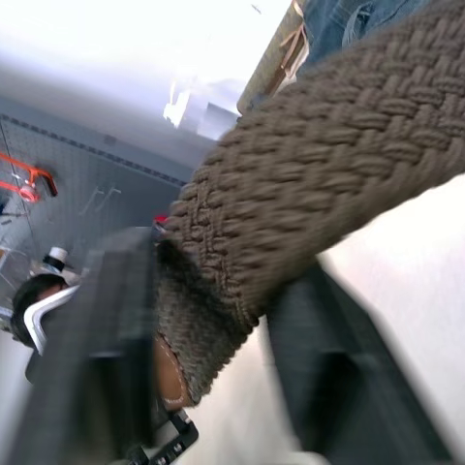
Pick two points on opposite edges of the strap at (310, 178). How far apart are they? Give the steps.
Real size ≈ 3.0 cm
Edges: (254, 109), (353, 231)
Size in the image = sqrt((353 - 254)^2 + (231 - 109)^2) = 157 px
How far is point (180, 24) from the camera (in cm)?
75.6
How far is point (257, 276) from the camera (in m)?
0.07
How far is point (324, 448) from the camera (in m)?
0.07
